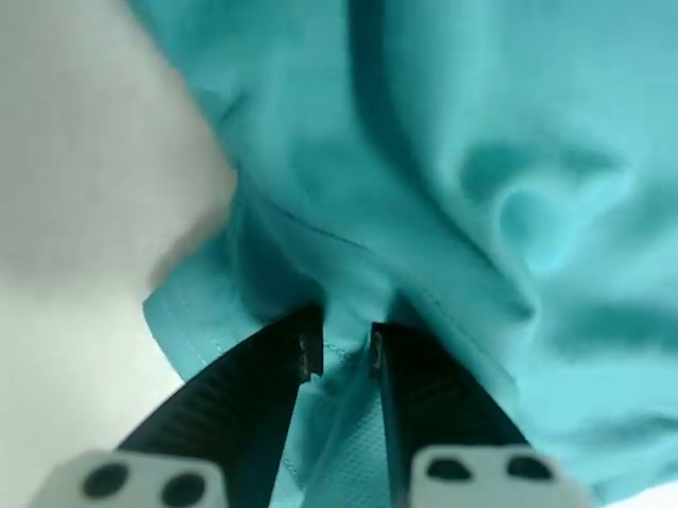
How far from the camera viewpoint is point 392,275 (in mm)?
113

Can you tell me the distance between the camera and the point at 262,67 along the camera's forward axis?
9.4 cm

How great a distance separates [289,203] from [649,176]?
0.252ft

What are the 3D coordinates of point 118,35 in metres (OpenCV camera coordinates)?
(-0.046, -0.045, 0.103)

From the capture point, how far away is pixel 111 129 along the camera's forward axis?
11.2 cm

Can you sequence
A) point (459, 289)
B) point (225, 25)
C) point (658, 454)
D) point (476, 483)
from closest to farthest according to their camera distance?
point (476, 483), point (225, 25), point (459, 289), point (658, 454)

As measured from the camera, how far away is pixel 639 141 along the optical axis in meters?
0.099

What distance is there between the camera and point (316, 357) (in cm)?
12.0

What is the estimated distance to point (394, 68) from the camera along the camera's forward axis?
94mm

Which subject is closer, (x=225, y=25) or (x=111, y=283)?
(x=225, y=25)

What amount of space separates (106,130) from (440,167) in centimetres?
7.6

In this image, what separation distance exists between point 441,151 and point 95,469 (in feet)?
0.272

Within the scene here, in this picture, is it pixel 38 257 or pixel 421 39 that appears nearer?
pixel 421 39

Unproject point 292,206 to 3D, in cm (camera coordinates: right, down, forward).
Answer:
(-0.9, -0.9, 10.6)

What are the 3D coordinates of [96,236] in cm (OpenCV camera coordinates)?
(-6.0, -0.3, 12.3)

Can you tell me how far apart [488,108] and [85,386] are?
13.4cm

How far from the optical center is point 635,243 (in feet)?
0.354

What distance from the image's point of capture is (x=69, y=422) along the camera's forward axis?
15.0 centimetres

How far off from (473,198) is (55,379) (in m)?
0.129

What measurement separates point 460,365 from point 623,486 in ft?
0.277

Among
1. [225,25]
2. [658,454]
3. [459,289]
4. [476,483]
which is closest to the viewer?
[476,483]

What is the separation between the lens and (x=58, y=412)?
0.148m

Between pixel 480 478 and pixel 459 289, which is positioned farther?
pixel 459 289
